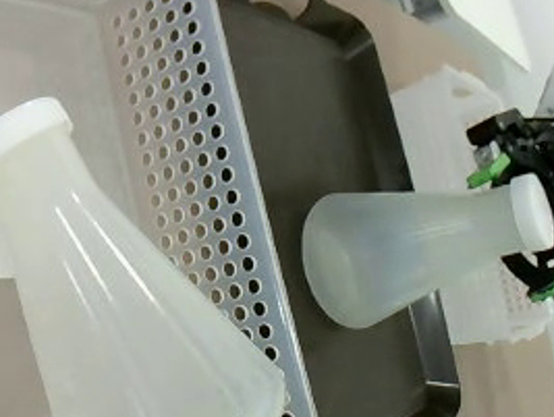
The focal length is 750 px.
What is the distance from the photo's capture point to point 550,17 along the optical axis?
171.4cm

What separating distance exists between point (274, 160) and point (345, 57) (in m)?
0.199

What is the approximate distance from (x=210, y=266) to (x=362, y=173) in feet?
0.979

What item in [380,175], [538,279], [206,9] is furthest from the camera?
[380,175]

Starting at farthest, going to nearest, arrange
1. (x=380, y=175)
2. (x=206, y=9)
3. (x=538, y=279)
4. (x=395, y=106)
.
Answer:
(x=395, y=106) → (x=380, y=175) → (x=538, y=279) → (x=206, y=9)

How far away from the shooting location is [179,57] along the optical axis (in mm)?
409

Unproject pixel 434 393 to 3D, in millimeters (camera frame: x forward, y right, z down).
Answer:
(662, 144, 168)

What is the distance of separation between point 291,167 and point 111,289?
29.7 cm

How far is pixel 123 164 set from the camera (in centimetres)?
42.1

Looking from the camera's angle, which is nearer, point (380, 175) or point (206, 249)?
point (206, 249)

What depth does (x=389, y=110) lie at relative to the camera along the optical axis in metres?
0.699

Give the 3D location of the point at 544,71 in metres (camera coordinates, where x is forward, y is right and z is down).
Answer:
(1.727, 0.641, -0.343)

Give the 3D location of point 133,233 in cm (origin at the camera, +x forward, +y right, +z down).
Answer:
(30.6, -5.9, 1.0)

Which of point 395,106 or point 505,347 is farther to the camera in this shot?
point 505,347

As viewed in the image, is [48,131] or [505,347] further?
[505,347]

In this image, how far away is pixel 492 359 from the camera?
86.0 centimetres

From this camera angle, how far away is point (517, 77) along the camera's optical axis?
5.834 ft

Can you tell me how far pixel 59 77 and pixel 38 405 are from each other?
0.575 feet

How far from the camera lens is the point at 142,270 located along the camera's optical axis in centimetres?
29.7

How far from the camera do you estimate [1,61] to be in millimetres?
363

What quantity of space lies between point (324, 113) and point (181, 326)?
0.380 meters

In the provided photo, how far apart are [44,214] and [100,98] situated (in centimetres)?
13.9

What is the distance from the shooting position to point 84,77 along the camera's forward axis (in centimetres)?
41.1
